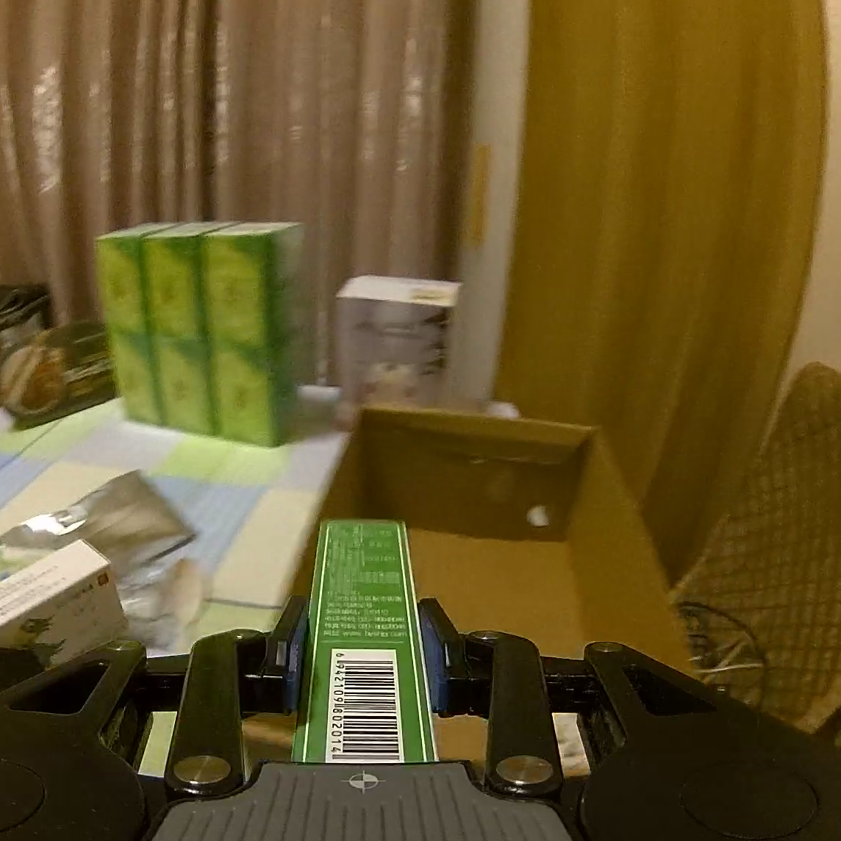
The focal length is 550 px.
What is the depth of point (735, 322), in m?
0.685
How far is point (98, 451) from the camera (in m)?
0.648
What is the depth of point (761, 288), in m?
0.649
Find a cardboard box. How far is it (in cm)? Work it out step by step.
Position in the image: (390, 323)
Edges: (338, 338), (448, 347)
Size in pixels = sqrt((448 - 338)^2 + (347 - 338)^2) = 110 px
Actual size ≈ 13.2 cm
Depth = focal length * actual size / size in pixels = 550 * 13.2 / 110 = 66.0 cm
